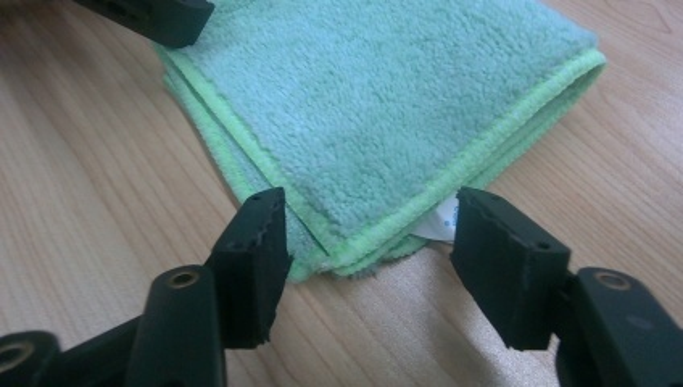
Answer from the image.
distance between the towel near x=379, y=104 and pixel x=514, y=229: 0.052 m
camera range to the towel near x=379, y=104: 0.103 m
pixel x=44, y=158 distance to camera: 0.142 m
distance from camera to pixel x=614, y=110: 0.137 m
est. distance pixel x=376, y=252 to pixel x=285, y=42: 0.080 m
3D distance between pixel x=614, y=110 and pixel x=224, y=295: 0.157 m
3D dist pixel x=271, y=332 to pixel x=44, y=158: 0.120 m
